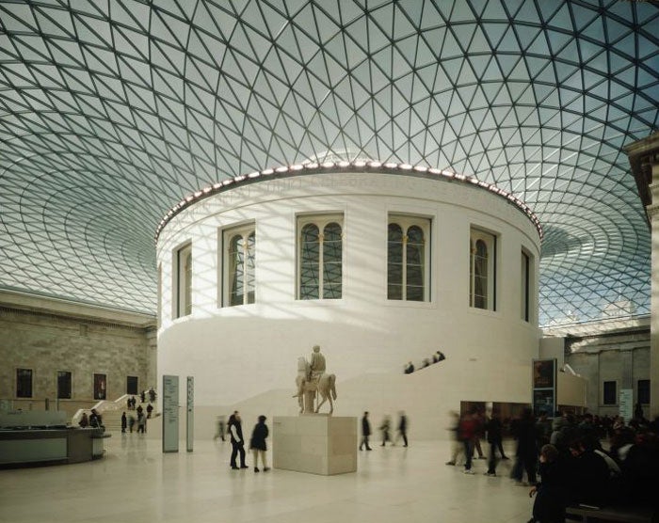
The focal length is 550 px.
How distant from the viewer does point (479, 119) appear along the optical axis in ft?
126

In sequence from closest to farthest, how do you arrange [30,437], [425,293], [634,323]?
[30,437]
[425,293]
[634,323]

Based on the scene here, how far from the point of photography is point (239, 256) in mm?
39938

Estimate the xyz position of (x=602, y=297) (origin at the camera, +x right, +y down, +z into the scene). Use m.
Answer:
(36.74, 4.87, 74.44)

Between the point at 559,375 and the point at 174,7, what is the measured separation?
109 ft

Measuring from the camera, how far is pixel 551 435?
16453 millimetres

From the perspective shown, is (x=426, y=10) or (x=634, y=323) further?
(x=634, y=323)

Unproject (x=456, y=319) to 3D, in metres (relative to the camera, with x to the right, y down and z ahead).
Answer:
(8.24, 3.77, 36.06)

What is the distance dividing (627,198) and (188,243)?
1483 inches

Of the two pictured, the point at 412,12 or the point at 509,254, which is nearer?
the point at 412,12

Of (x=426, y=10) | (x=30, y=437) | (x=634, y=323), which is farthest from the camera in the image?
(x=634, y=323)

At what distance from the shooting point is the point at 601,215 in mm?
53281

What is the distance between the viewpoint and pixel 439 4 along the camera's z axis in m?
30.0

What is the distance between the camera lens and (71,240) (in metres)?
59.7

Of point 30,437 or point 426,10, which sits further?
point 426,10

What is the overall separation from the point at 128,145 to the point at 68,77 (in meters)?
7.47

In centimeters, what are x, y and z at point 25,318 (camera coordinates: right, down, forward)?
(-3245, 609, 5922)

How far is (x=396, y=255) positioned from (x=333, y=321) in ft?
21.0

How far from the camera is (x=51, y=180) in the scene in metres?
48.0

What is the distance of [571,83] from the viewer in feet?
115

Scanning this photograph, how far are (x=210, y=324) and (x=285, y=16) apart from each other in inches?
807

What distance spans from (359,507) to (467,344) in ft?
86.0

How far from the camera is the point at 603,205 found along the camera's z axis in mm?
50750
